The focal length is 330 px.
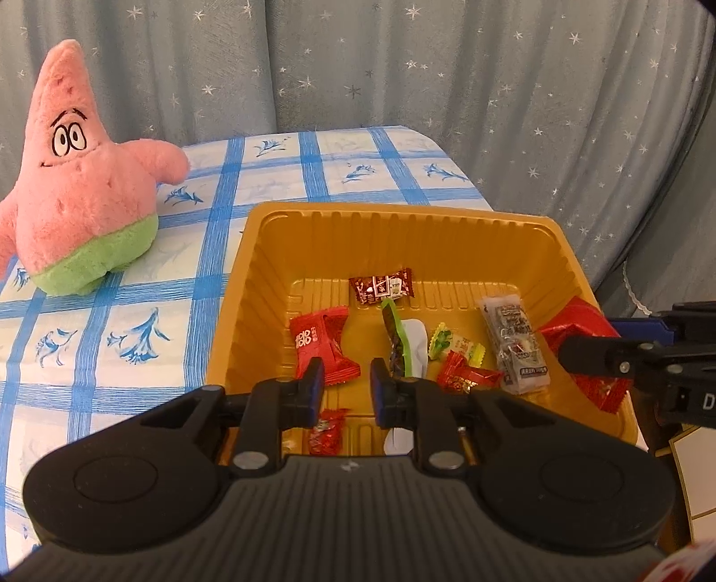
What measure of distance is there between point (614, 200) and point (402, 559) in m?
1.201

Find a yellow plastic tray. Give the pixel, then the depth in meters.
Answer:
(448,215), 0.261 meters

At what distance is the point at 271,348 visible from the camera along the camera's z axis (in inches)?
9.27

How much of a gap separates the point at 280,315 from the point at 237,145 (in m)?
0.355

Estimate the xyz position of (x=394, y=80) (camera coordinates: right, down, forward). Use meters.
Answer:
(0.082, -0.365, 0.520)

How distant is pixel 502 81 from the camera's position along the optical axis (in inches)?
22.11

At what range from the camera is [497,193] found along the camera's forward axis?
0.810 meters

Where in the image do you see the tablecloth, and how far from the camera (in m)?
(134, 314), 0.266 m

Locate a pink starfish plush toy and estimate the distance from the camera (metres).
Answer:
(81, 179), 0.204 metres

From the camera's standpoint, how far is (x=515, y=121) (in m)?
0.646

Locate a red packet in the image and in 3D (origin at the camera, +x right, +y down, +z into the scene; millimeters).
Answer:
[320, 343], at (-20, 41, 226)

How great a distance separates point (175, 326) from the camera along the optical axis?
10.33 inches

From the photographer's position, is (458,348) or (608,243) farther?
(608,243)

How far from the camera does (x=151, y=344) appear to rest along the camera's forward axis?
0.247 meters

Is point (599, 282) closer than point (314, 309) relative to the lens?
No

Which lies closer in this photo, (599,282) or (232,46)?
(232,46)

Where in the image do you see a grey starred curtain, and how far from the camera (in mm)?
(403, 67), 503 mm

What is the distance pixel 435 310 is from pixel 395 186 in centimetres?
19.6

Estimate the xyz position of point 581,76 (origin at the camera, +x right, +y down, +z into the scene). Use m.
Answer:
(0.525, -0.466, 0.506)

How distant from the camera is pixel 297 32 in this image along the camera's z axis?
1.473 feet

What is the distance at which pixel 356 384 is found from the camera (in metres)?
0.236

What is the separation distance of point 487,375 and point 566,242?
144 millimetres
